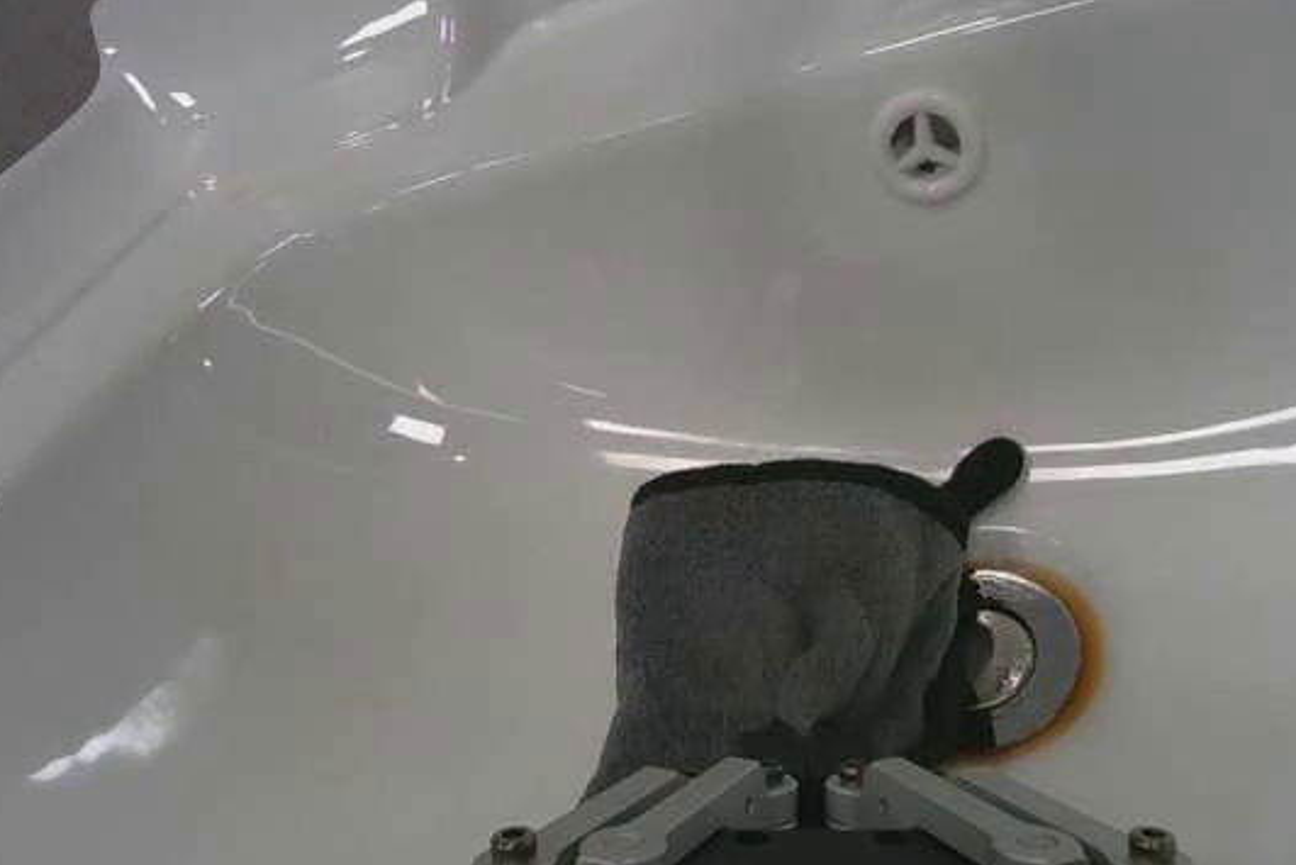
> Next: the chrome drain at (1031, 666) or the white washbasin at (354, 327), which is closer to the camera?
the chrome drain
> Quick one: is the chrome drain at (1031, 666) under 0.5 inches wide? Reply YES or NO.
NO
